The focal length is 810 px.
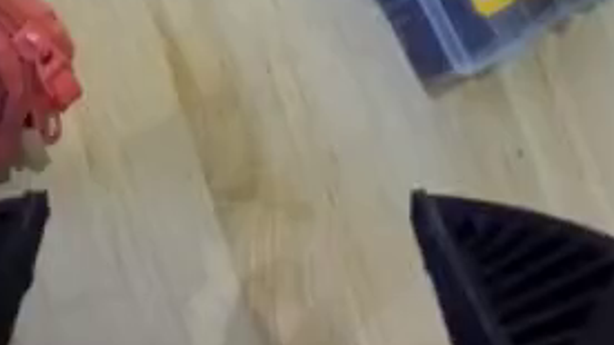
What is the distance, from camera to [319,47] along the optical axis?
0.379 meters

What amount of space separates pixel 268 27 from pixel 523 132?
155mm

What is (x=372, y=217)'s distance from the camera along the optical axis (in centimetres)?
37.6

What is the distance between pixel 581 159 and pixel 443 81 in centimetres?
10.1

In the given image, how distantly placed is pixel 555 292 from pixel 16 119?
0.572ft

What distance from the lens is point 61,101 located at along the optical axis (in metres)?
0.241

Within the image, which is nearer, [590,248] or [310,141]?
[590,248]

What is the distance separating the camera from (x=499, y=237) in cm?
16.2

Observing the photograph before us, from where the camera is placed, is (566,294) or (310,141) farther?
(310,141)

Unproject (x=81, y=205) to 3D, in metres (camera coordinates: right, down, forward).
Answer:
(-0.087, 0.013, 0.305)

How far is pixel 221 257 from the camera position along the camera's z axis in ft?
1.092

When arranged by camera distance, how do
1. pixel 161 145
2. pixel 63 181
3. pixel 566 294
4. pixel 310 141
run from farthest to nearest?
pixel 310 141
pixel 161 145
pixel 63 181
pixel 566 294

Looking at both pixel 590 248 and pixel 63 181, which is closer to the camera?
pixel 590 248

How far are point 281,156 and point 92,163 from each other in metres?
0.086

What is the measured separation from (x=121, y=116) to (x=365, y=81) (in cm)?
12.5

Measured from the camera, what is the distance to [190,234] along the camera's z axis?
1.073 feet

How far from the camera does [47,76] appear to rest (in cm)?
23.6

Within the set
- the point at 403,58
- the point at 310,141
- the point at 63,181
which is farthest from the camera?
the point at 403,58

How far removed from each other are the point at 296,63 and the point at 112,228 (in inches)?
4.60

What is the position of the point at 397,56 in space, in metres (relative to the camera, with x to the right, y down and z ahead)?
(0.043, -0.057, 0.403)

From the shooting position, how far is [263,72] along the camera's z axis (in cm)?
36.0

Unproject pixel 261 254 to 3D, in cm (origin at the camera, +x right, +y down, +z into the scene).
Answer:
(-2.0, 3.4, 34.3)

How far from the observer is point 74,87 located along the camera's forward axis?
0.242 metres
